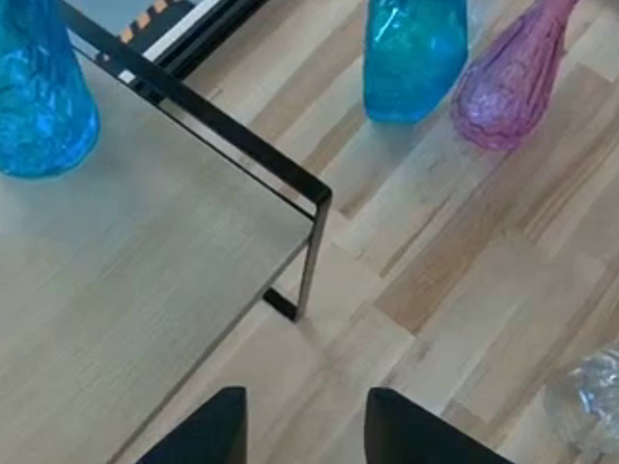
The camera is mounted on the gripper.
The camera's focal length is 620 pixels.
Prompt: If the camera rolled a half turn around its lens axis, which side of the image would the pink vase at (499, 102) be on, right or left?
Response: left

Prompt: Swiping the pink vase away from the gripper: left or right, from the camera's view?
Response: right

